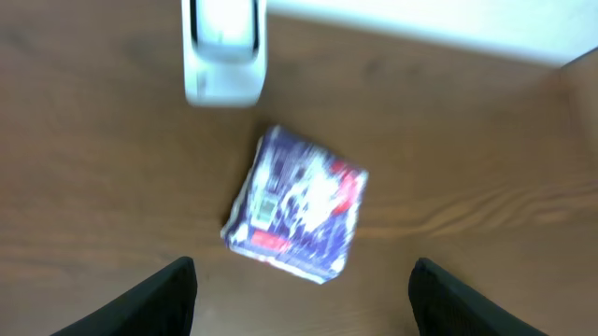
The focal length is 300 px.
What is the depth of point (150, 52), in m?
0.361
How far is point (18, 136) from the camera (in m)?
0.293
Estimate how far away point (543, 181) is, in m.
0.537
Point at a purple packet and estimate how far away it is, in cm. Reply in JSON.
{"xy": [290, 228], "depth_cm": 29.9}
